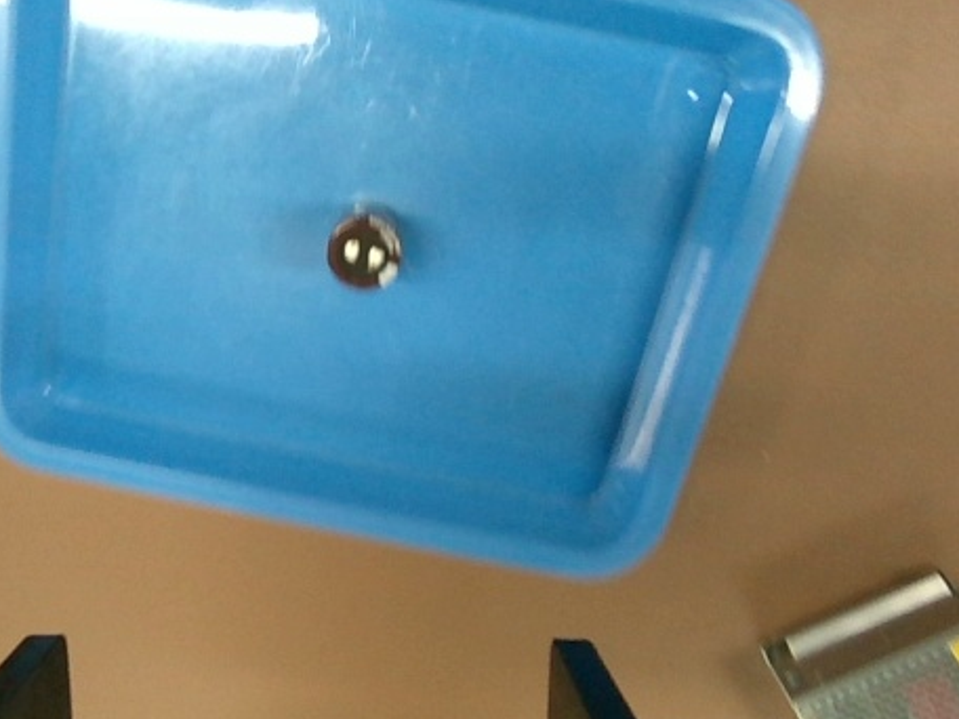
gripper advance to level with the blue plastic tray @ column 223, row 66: 205 mm
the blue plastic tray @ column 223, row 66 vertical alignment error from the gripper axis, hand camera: up by 179 mm
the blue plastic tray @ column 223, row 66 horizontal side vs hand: left
